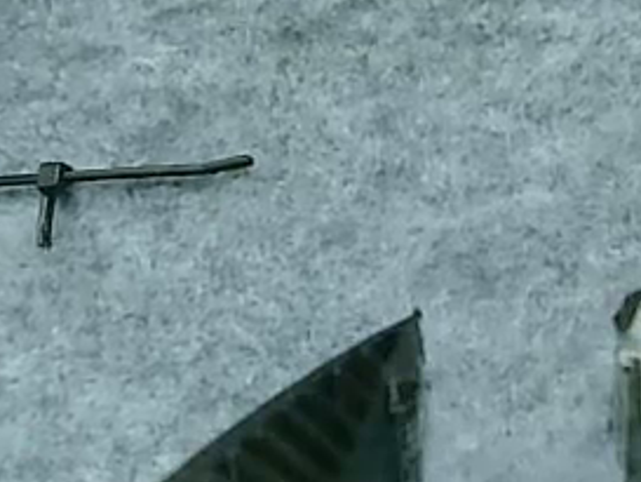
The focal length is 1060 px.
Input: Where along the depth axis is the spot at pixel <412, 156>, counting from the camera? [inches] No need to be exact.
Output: Its depth is about 6 inches.
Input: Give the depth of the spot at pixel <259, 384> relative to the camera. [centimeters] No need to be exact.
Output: About 17 centimeters.
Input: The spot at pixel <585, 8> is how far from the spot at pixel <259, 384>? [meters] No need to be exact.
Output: The distance is about 0.08 meters.
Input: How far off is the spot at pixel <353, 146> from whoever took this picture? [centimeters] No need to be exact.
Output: 17 centimeters, roughly.
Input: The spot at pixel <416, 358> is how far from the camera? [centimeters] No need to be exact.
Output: It's 13 centimeters away.
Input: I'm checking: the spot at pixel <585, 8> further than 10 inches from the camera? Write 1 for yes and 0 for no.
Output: 0
